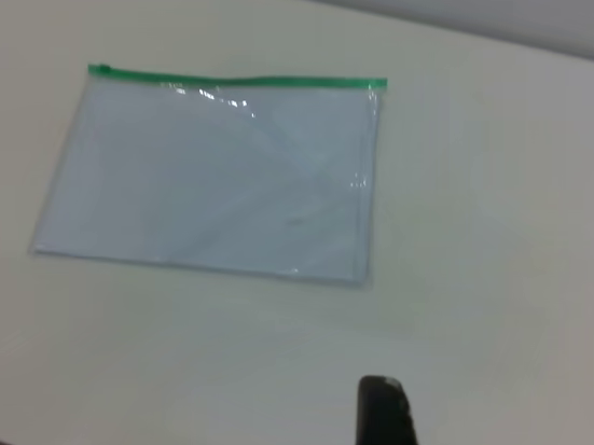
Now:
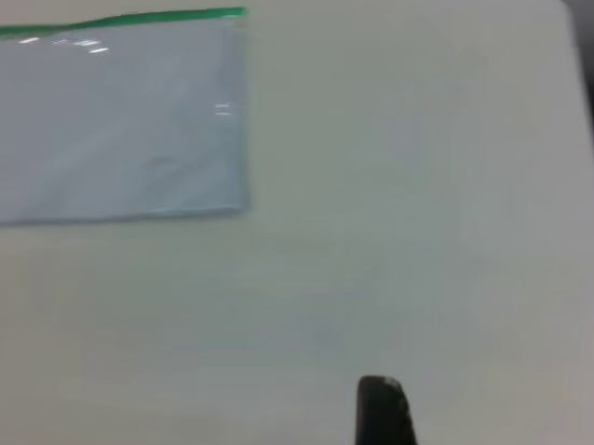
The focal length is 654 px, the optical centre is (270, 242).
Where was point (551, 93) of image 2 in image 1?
out of view
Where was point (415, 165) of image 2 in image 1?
[535, 264]
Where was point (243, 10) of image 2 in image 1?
[388, 82]
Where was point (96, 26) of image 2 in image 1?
[252, 84]
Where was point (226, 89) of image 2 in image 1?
[362, 161]
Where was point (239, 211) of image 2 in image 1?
[358, 284]
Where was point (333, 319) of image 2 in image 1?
[432, 406]
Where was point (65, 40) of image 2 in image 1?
[224, 95]
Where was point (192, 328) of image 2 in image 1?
[300, 390]
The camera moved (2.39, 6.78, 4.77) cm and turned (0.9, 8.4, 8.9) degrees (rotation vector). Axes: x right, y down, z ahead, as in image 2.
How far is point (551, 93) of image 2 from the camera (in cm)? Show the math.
In image 1: out of view, so can't triangulate
Estimated depth ~ 64.6 cm
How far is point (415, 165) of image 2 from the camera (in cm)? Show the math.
In image 1: (535, 264)
Lens distortion: small
With the camera's turn undone = (535, 264) rotated by (-0.9, -8.4, -8.9) degrees = (430, 241)
Disparity in y = 241 - 165 = 76 px
Pixels from centre = 241 - 242 = -1 px
Depth = (focal length * move down - pixels from centre * move ahead) / disparity = (654 * 6.78 - (-1) * 4.77) / 76 = (4434.12 - (-4.77)) / 76 = 4438.89 / 76 = 58.4 cm
